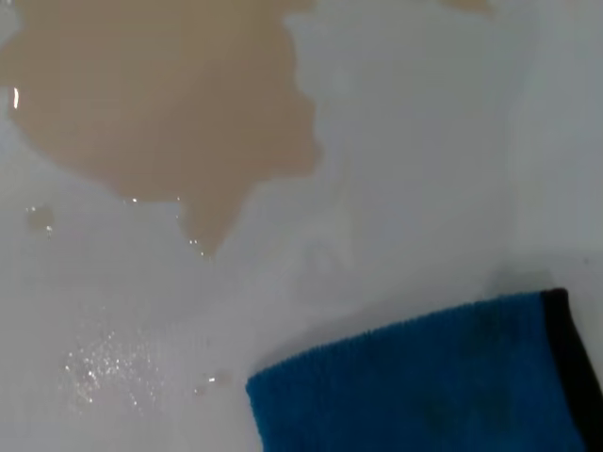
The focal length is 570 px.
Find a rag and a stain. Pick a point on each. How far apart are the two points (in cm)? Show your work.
Rag: pixel (424, 381), depth ≈ 21.6 cm
Stain: pixel (160, 95), depth ≈ 23.4 cm
Difference in the image plane ≈ 15.3 cm
Depth difference = 23.4 − 21.6 = 1.8 cm
Distance = √(difference in the image plane² + depth difference²) = √(15.3² + 1.8²) = 15.4 cm
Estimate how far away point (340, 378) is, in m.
0.217
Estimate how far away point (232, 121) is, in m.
0.232
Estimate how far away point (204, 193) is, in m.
0.227
